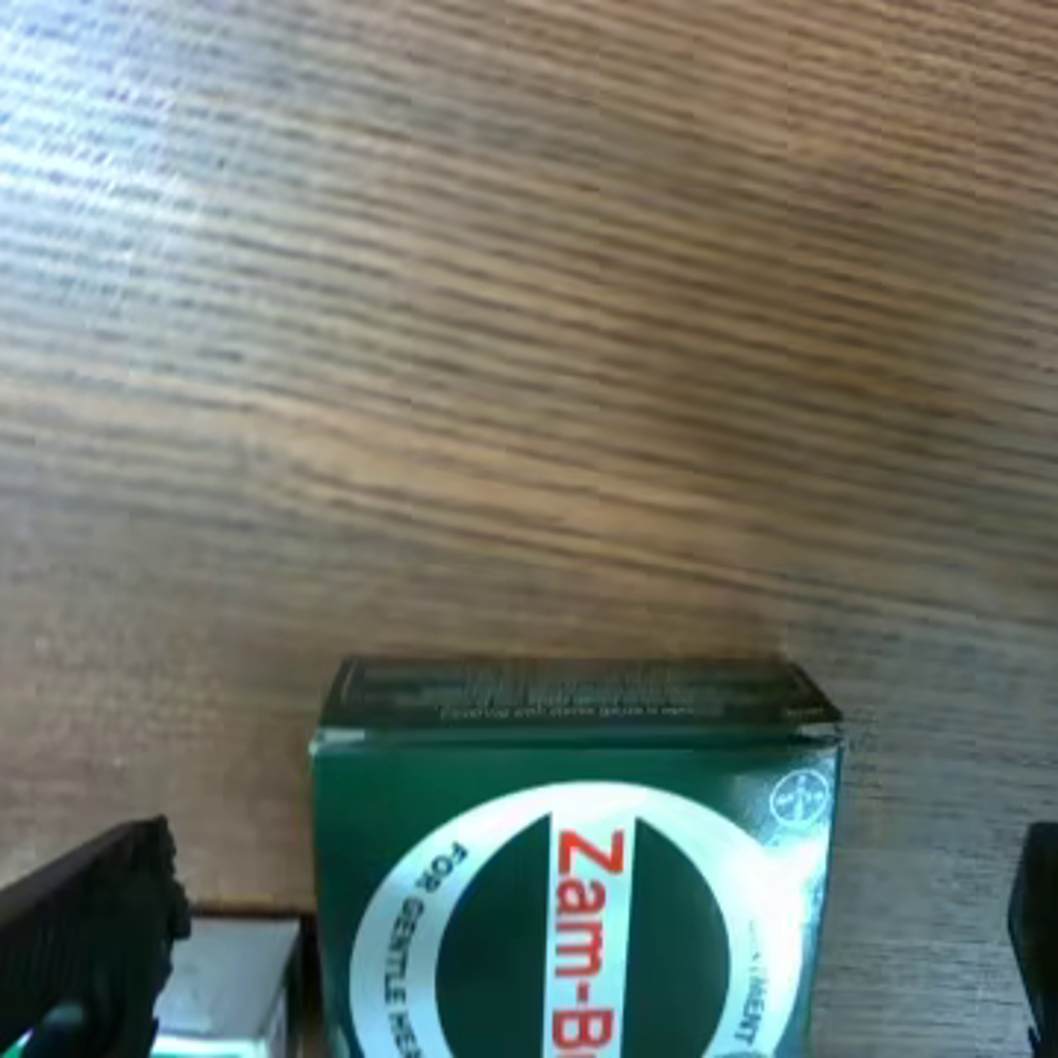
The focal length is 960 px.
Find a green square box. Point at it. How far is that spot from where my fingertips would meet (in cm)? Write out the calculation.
Where the fingertips would meet: at (591, 869), depth ~ 9.5 cm
Green square box: at (577, 806), depth ~ 11.0 cm
Forward = object depth - fingertip depth = 11.0 - 9.5 = 1.5 cm
Right of the fingertips ~ -0.2 cm
Down from the fingertips ~ -0.2 cm
Total distance = sqrt(forward**2 + right**2 + down**2) = sqrt(1.5**2 + (-0.2)**2 + (-0.2)**2) = 1.5 cm
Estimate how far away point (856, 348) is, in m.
0.128
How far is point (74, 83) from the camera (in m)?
0.111
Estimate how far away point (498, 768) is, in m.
0.108
